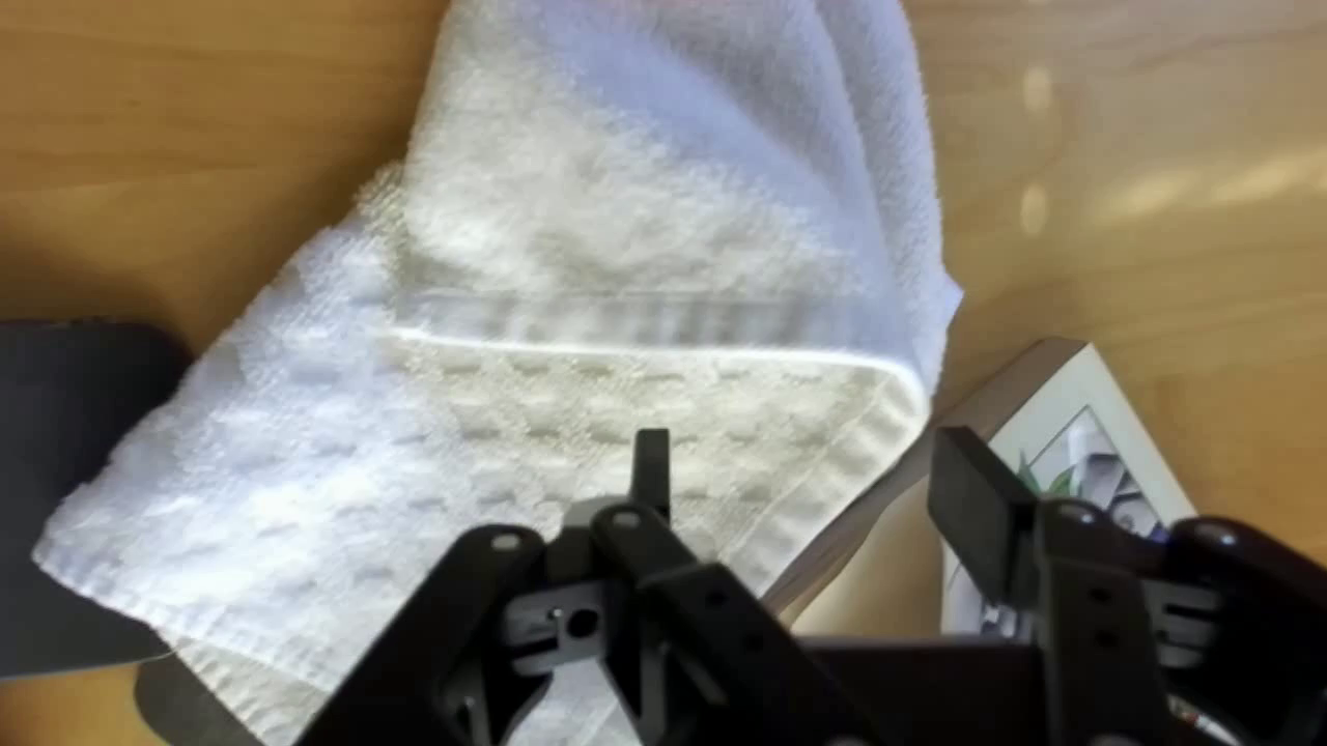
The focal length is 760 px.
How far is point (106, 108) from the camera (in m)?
0.19
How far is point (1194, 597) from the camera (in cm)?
11.3
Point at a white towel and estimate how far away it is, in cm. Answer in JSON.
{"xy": [623, 207], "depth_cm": 16.6}
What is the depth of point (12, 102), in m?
0.19
